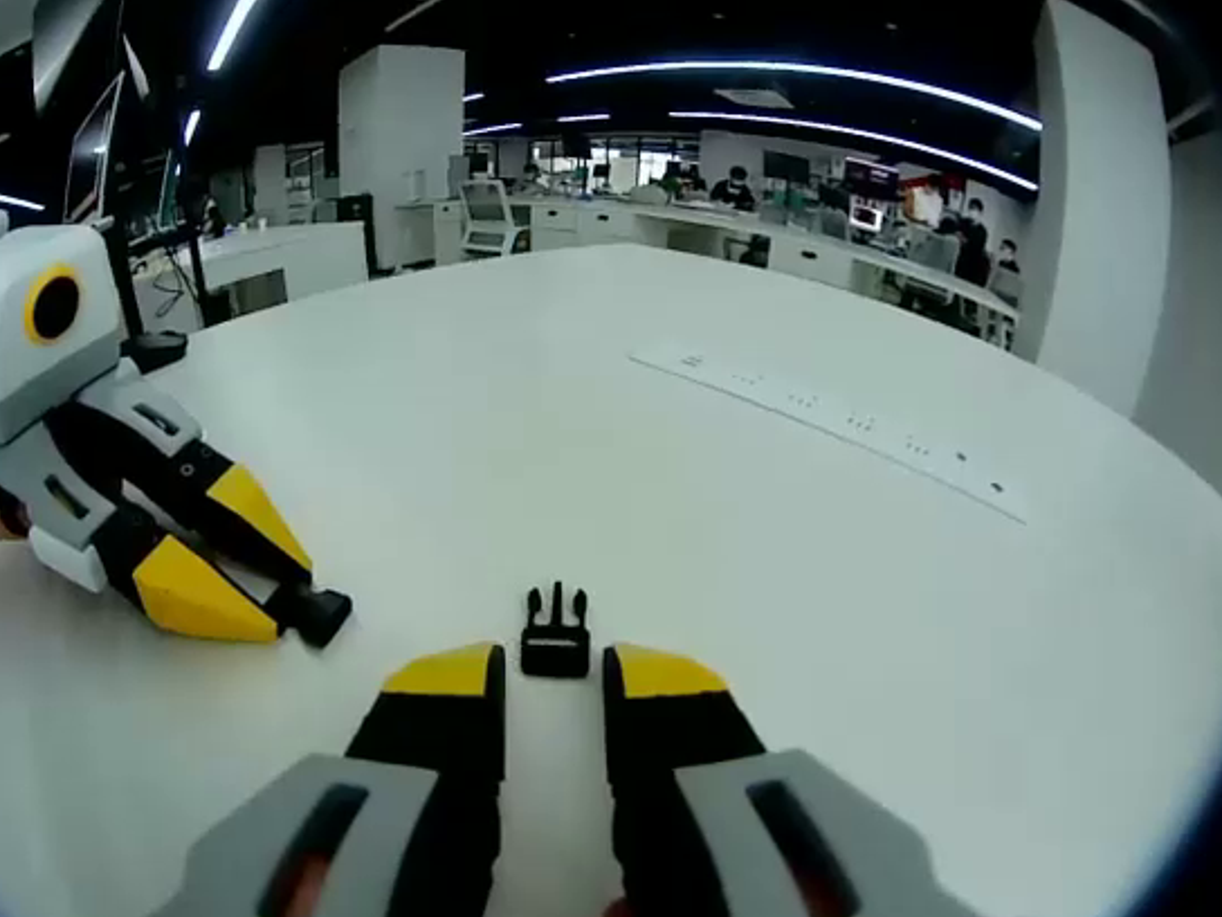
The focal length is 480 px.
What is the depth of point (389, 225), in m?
3.980
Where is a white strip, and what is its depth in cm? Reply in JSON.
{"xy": [706, 115], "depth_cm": 412.2}
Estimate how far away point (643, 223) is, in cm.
235.8
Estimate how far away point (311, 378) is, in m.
0.302
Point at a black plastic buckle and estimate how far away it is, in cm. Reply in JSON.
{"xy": [551, 648], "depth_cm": 12.4}
